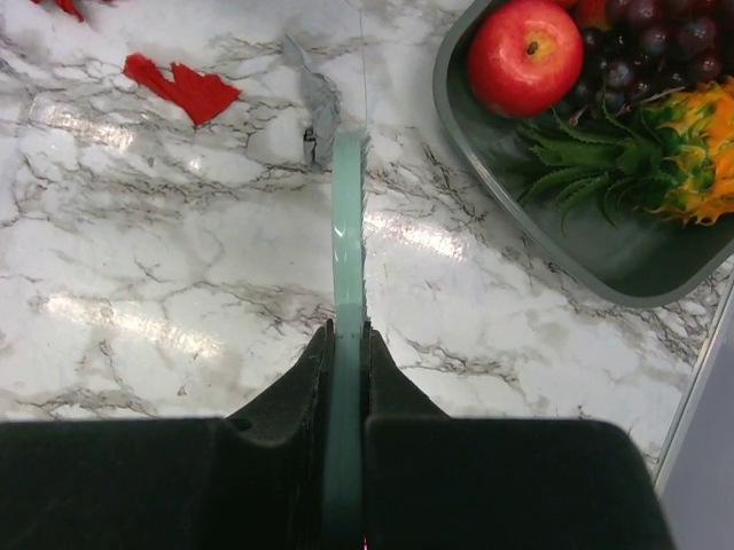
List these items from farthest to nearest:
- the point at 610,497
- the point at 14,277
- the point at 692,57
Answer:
1. the point at 14,277
2. the point at 692,57
3. the point at 610,497

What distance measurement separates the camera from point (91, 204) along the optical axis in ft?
1.131

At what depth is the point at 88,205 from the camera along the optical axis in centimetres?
34.5

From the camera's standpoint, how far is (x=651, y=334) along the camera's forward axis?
0.391 metres

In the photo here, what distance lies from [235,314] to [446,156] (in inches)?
8.36

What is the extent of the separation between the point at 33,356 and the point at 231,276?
0.547ft

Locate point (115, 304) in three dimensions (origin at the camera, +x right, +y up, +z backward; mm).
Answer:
(-201, -21, -352)

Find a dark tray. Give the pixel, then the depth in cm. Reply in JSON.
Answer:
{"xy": [608, 269], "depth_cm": 37.0}

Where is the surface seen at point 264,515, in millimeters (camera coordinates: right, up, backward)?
(-12, -26, -50)

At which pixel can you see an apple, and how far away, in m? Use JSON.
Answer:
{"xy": [525, 54], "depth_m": 0.295}

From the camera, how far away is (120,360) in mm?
356

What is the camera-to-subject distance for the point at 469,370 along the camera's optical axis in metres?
0.379

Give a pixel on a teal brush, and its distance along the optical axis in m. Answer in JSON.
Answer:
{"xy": [348, 218], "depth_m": 0.155}

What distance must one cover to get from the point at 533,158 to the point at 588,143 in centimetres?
5.9

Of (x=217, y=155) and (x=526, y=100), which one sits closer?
(x=526, y=100)

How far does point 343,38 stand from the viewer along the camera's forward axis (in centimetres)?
35.1

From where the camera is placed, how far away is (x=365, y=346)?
12.1 centimetres

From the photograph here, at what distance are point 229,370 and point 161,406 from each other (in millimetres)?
62

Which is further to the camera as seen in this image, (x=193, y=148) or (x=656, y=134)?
(x=193, y=148)

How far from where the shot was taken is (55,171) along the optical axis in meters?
0.341

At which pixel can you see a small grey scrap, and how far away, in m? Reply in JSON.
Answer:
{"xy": [315, 103], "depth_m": 0.342}
